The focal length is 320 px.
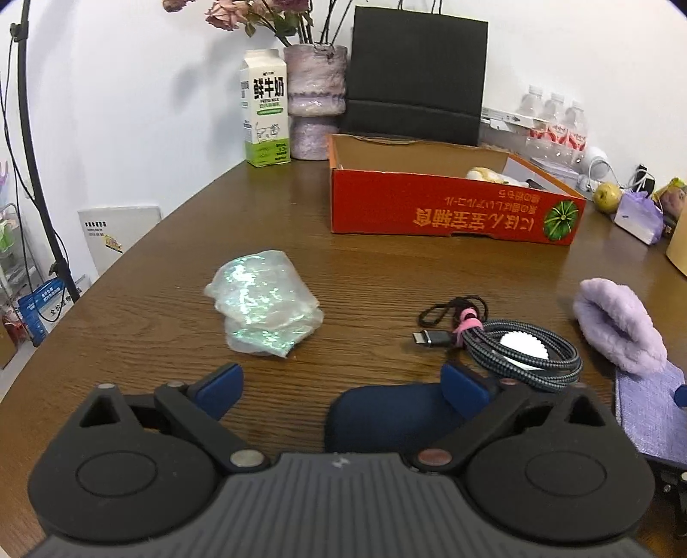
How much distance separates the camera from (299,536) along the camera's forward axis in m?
0.038

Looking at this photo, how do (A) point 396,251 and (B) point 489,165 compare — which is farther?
(B) point 489,165

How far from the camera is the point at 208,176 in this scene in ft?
2.513

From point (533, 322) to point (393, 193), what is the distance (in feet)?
0.596

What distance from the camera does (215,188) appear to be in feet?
1.548

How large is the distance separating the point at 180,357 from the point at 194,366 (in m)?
0.015

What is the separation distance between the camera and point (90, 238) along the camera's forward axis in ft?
3.013

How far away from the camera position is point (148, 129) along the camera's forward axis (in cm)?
69.1

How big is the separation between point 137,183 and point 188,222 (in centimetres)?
63.8

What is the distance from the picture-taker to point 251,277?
172mm

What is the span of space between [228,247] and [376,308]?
0.170 meters

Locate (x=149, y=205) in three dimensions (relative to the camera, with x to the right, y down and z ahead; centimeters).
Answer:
(-58.6, -24.4, 83.0)

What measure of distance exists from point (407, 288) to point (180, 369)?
0.187 meters

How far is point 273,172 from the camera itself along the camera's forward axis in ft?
1.757

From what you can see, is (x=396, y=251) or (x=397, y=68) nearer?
(x=396, y=251)

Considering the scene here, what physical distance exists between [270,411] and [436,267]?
0.202 meters

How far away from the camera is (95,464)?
0.044 meters

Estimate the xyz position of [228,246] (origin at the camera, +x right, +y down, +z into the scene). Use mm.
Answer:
(-118, -41, 318)

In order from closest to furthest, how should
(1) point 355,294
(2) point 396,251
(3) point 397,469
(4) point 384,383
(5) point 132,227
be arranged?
(3) point 397,469, (4) point 384,383, (1) point 355,294, (2) point 396,251, (5) point 132,227

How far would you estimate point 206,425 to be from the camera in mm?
70

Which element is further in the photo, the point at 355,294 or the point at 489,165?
the point at 489,165

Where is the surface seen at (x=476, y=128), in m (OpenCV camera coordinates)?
(0.256, -0.299, 0.522)

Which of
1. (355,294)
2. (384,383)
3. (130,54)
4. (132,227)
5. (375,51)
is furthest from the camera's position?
(132,227)
